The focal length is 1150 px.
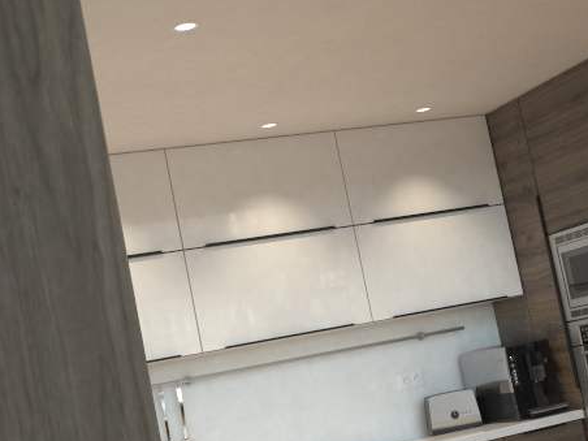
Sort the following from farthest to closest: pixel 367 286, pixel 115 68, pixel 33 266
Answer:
pixel 367 286 > pixel 115 68 > pixel 33 266

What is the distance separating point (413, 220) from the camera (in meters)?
5.67

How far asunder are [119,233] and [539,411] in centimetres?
512

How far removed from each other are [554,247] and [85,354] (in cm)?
516

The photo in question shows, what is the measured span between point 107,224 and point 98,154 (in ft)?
0.12

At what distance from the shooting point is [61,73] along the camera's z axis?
1.91 feet

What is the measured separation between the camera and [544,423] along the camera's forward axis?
539 centimetres

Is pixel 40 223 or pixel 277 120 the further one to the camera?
pixel 277 120

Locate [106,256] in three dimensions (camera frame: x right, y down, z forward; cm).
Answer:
(-9, 2, 57)

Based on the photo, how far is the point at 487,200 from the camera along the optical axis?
585cm

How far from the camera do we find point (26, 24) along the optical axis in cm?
58

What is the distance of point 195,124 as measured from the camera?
194 inches

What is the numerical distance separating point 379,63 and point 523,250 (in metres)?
1.68

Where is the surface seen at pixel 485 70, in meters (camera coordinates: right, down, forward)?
(0.83, -0.65, 5.00)

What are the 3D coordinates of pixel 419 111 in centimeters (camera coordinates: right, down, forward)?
(60, -52, 556)

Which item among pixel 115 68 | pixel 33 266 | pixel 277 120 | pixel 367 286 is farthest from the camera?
pixel 367 286

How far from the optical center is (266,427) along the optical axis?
5522 mm

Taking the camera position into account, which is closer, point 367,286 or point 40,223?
point 40,223

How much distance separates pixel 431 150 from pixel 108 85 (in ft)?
7.08

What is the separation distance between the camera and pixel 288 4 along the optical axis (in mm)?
3616

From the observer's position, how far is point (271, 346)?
5613 mm

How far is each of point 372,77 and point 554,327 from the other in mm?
1707

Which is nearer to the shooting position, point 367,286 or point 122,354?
point 122,354
